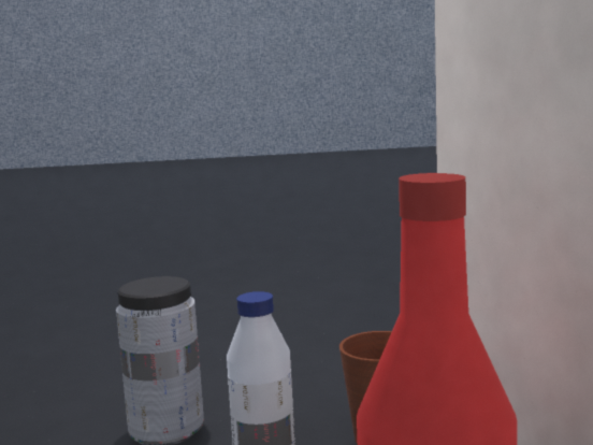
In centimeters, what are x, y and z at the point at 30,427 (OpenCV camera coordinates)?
(-27.6, 21.3, 77.5)

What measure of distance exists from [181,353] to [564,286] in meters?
0.428

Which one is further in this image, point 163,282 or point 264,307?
point 163,282

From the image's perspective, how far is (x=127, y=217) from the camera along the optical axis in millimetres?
1952

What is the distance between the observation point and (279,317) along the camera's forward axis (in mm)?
1071

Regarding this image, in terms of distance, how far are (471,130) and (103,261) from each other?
3.807 ft

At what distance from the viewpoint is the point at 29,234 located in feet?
5.866

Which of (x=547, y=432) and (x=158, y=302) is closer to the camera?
(x=547, y=432)

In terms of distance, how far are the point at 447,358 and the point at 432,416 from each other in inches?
1.01

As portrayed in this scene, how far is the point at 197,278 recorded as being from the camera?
1.309 metres

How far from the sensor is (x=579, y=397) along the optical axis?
1.184ft

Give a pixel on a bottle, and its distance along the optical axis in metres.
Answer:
(260, 388), 0.600 metres

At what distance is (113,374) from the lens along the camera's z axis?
0.899 metres

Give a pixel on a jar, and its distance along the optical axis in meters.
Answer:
[160, 360], 0.691 meters

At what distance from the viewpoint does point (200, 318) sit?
1089 mm

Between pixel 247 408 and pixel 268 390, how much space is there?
2.4 cm

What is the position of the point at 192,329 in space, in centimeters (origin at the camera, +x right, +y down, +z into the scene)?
(-10.1, 10.4, 71.2)

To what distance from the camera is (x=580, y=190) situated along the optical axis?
0.343 meters

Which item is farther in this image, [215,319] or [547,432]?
[215,319]
